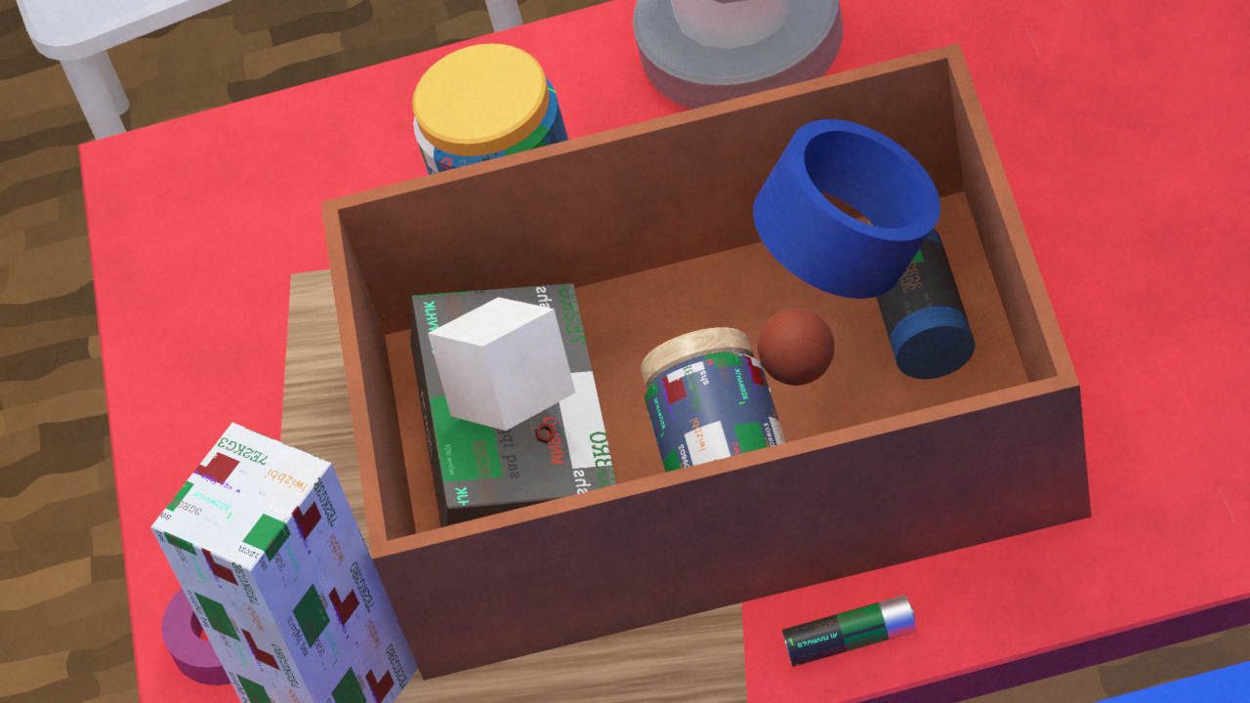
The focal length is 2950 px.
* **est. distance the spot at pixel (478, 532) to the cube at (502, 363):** 0.11 m
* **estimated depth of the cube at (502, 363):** 1.61 m
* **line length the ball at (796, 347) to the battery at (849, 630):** 0.16 m
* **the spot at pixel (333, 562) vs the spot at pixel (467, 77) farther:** the spot at pixel (467, 77)
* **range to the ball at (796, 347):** 1.62 m
